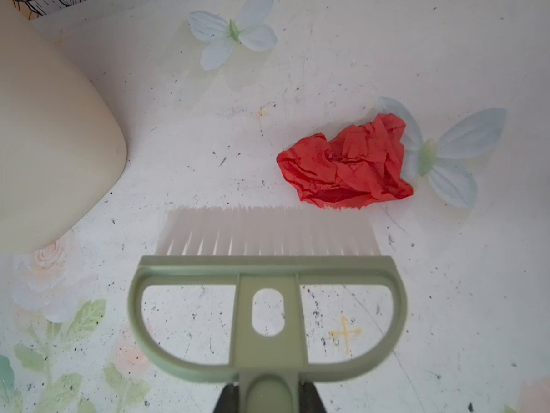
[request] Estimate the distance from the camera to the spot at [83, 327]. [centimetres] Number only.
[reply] 29.9
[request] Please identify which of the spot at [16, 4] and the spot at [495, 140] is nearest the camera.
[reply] spot at [495, 140]
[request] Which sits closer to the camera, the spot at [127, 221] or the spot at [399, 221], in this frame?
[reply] spot at [399, 221]
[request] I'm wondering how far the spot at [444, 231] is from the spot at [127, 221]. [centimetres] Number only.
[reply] 30.0
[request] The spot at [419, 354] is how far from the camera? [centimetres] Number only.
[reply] 22.9
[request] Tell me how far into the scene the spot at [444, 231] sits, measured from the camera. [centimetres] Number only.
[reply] 24.8
